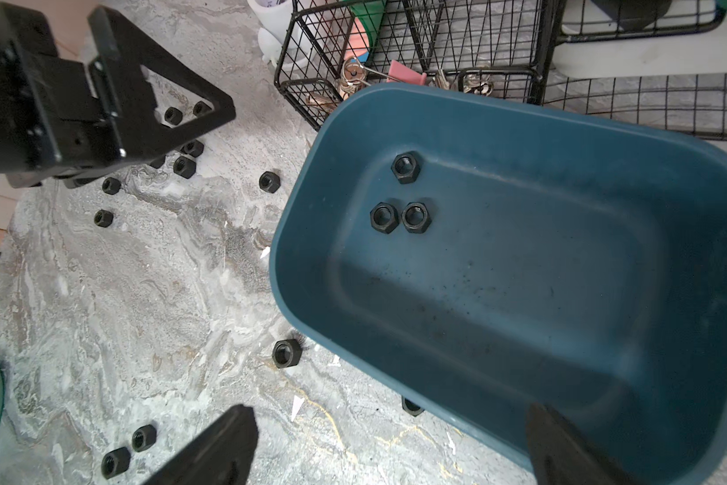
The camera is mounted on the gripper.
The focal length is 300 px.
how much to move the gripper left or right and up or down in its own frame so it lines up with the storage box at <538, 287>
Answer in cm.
To center the storage box at <538, 287> on the tool axis, the gripper moves 9.9 centimetres right and 2.7 centimetres down.
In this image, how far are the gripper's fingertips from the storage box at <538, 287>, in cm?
The fingertips are 15.3 centimetres from the storage box at <538, 287>.
